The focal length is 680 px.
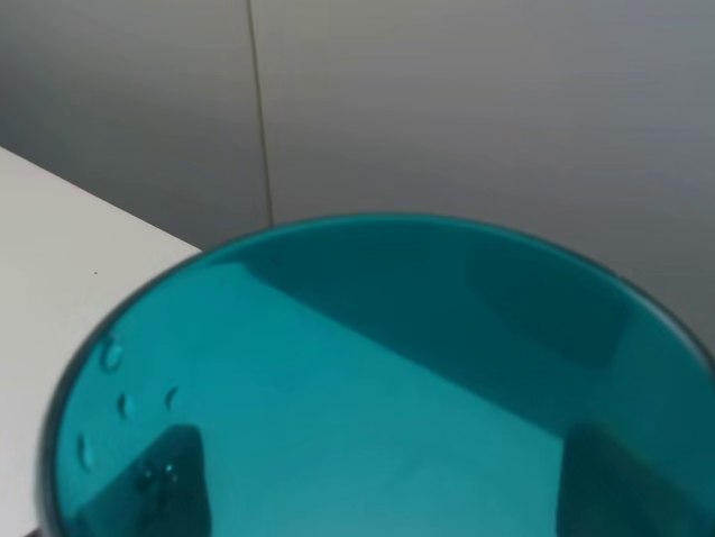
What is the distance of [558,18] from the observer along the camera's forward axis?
313mm

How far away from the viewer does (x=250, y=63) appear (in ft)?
1.412

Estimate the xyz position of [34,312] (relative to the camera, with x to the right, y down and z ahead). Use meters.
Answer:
(-0.162, 0.022, 0.346)

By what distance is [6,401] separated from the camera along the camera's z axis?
0.977ft

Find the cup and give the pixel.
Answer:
(370, 382)

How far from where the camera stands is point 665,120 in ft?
1.025

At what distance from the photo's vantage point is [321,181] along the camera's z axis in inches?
17.62

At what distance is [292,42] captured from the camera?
404mm

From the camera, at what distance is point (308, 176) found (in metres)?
0.453

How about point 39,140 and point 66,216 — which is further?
point 39,140

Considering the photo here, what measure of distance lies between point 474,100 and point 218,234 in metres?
0.259

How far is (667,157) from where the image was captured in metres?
0.320

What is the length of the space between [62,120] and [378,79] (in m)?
0.328

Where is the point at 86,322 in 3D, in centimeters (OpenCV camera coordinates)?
(-13.3, 2.7, 33.9)

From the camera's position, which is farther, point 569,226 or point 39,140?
point 39,140

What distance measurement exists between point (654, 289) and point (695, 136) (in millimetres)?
84

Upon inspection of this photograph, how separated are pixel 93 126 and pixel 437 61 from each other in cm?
32.6

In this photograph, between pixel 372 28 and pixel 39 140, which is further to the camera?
pixel 39 140
